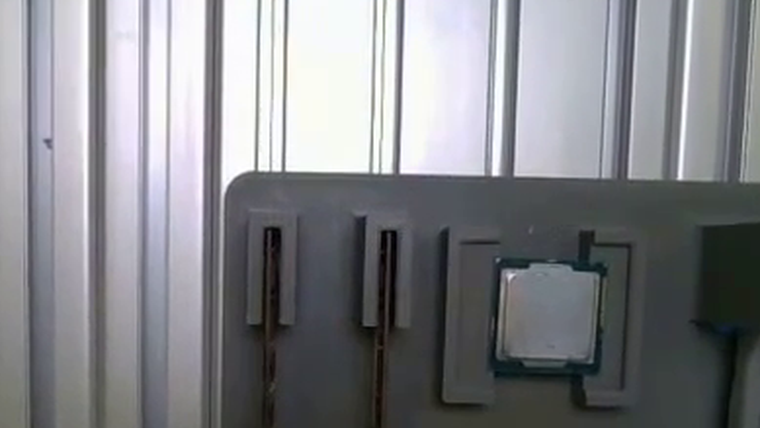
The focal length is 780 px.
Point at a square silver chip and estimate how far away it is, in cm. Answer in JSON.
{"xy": [549, 299], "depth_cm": 24.7}
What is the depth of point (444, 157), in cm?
26.1
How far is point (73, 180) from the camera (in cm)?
26.3
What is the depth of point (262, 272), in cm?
25.3
